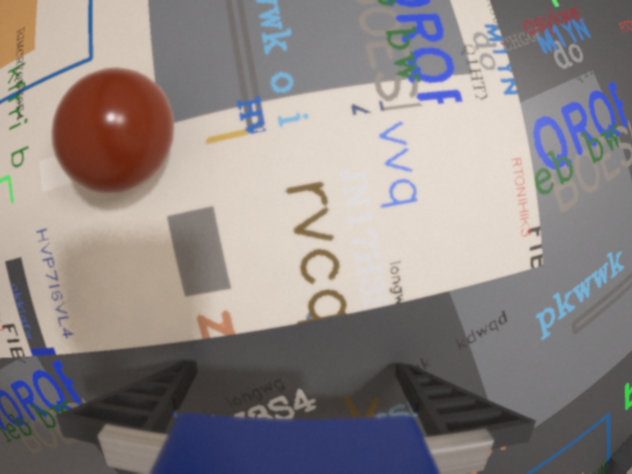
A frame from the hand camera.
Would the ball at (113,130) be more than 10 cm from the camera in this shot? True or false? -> False
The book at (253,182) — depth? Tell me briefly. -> The camera is 9.6 cm from the book at (253,182).
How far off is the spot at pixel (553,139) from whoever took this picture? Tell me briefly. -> Close to 11.6 cm.
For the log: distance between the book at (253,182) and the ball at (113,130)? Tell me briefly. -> approx 4.0 cm
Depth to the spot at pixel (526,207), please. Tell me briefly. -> Close to 10.0 cm.
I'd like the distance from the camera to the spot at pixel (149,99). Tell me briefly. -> About 7.0 cm from the camera.
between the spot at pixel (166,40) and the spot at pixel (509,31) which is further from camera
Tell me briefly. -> I think the spot at pixel (509,31).
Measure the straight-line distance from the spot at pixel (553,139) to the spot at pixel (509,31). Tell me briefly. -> My estimate is 4.5 cm.
